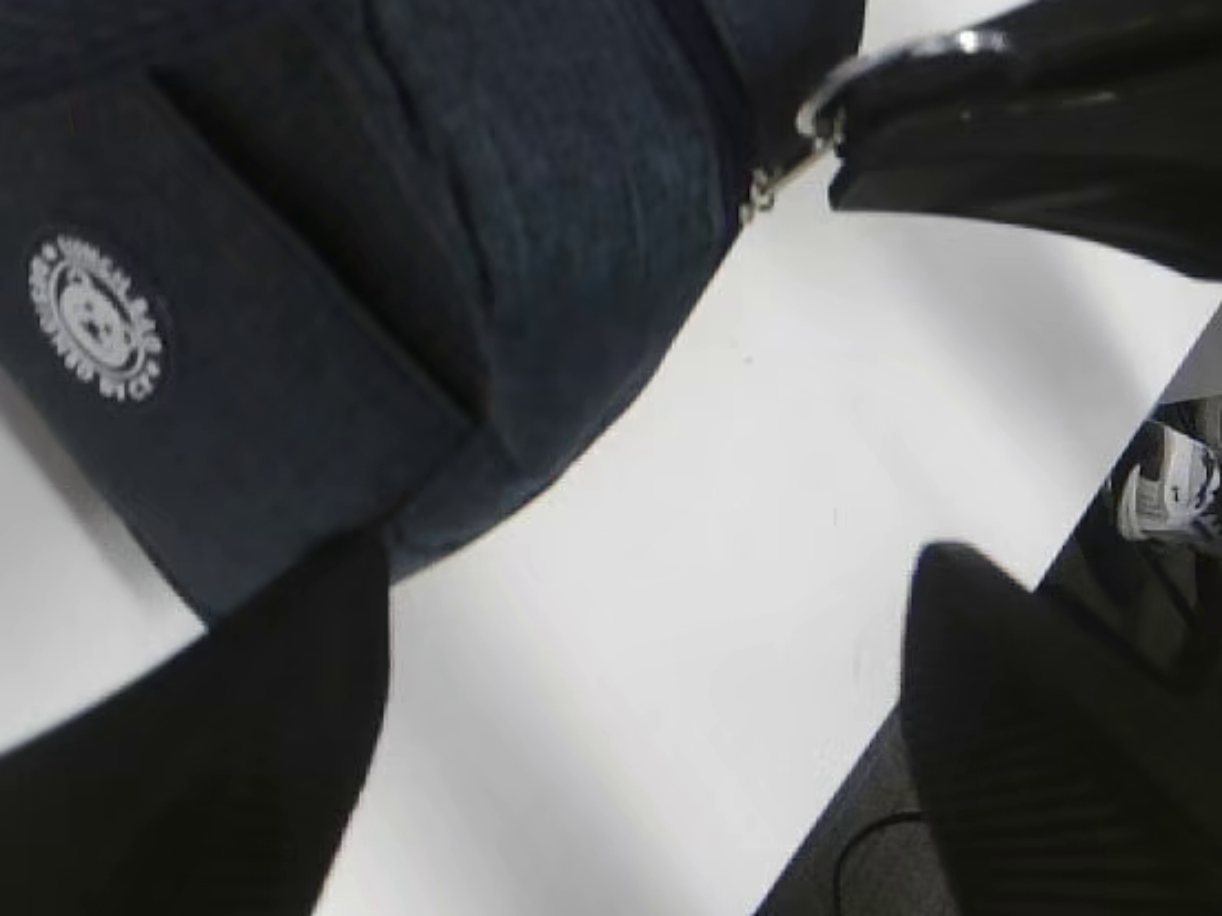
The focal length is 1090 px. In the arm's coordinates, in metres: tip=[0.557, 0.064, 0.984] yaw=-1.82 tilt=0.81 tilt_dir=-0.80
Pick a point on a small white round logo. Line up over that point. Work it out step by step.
Small white round logo: at (96, 322)
Spot straight below the gripper: (271, 661)
Gap right in the picture ≈ -0.057 m
Gap up in the picture ≈ 0.058 m
Picture right, in the arm's axes = (cos(yaw), sin(yaw)) = (cos(-1.82), sin(-1.82)) = (-0.247, -0.969)
Picture up, in the arm's axes = (-sin(yaw), cos(yaw)) = (0.969, -0.247)
Move = gap right · picture right + gap up · picture up = -0.057 · (-0.247, -0.969) + 0.058 · (0.969, -0.247) = (0.070, 0.041) m
Goal = tip + move = (0.557, 0.064) + (0.070, 0.041) = (0.627, 0.105) m
Length of the move = √(0.070² + 0.041²) = 0.081 m
Lined up already (within 0.02 m)? 0.081 ≥ 0.02, so no
